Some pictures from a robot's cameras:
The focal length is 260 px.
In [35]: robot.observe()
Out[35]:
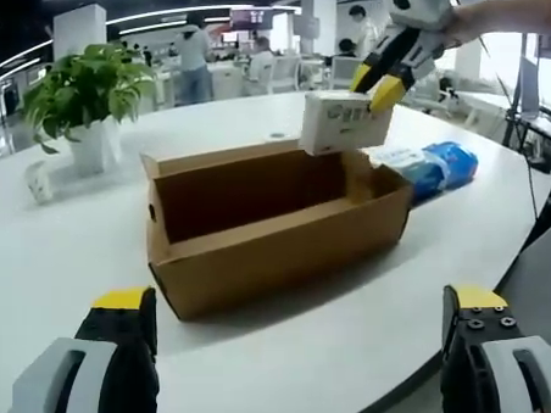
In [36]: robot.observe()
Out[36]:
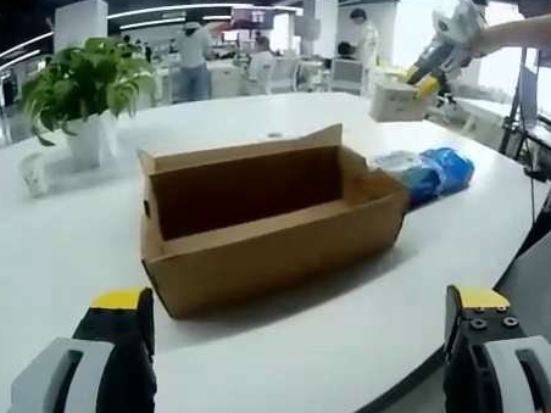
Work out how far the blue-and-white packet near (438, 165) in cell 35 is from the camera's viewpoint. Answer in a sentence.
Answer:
The blue-and-white packet near (438, 165) in cell 35 is at a depth of 389 millimeters.
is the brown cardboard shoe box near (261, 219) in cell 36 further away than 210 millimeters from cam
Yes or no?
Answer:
yes
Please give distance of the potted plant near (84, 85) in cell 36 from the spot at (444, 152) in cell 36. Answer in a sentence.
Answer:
The vector from the potted plant near (84, 85) in cell 36 to the spot at (444, 152) in cell 36 has a length of 767 millimeters.
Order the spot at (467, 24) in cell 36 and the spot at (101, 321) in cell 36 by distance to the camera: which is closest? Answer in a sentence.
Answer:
The nearer to the camera, of the spot at (467, 24) in cell 36 and the spot at (101, 321) in cell 36, is the spot at (101, 321) in cell 36.
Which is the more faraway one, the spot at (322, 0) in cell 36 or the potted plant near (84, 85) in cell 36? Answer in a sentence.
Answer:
Comparing the potted plant near (84, 85) in cell 36 and the spot at (322, 0) in cell 36, the more distant object is the spot at (322, 0) in cell 36.
